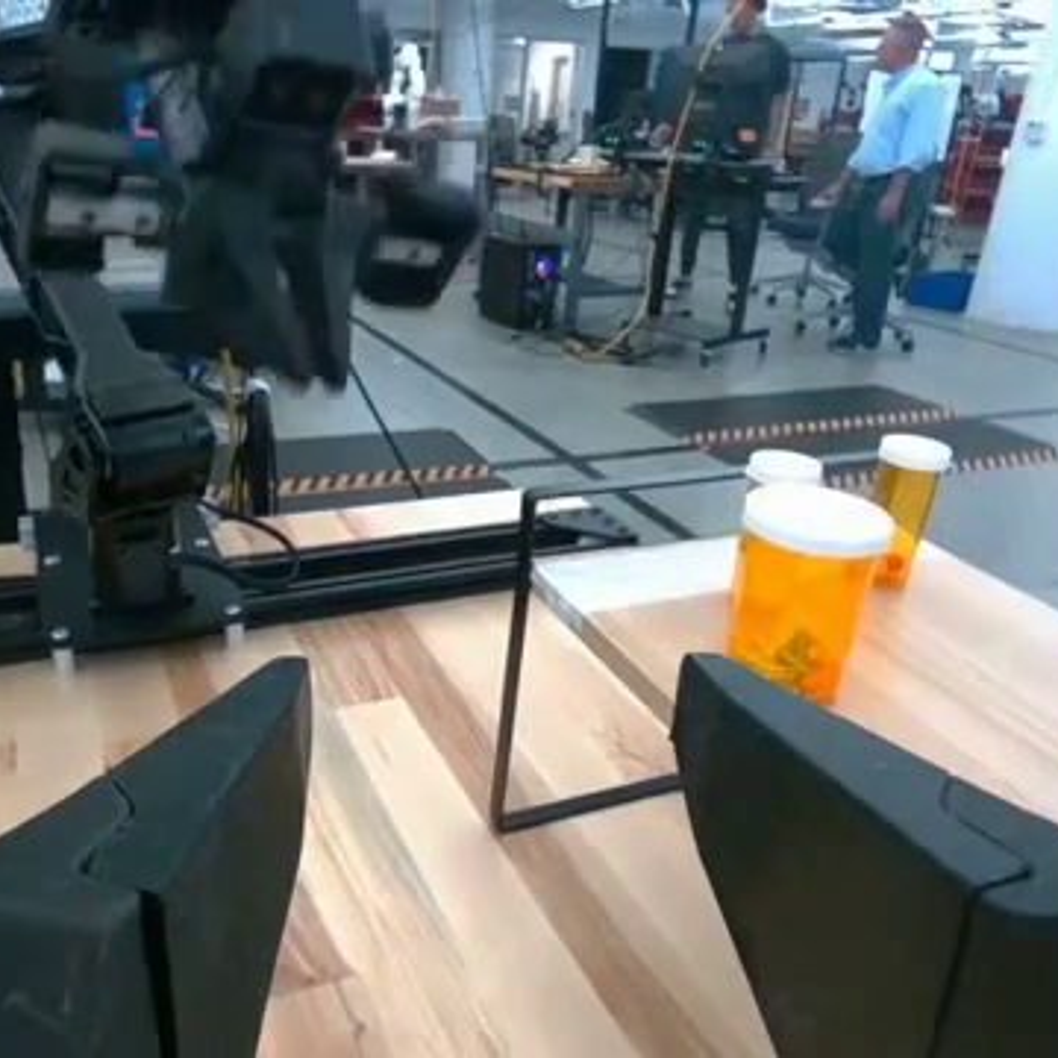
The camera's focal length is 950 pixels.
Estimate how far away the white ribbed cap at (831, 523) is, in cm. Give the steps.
True span ≈ 4.6 cm
Edge pixels: (744, 509), (892, 534)
Span in the image = √((892 − 744)² + (534 − 509)²) = 150 px
Distance = focal length × true span ÷ span in the image = 950 × 4.6 ÷ 150 = 29.1 cm
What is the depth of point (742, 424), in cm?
385.1
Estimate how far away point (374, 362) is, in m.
4.538
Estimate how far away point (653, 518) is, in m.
3.003
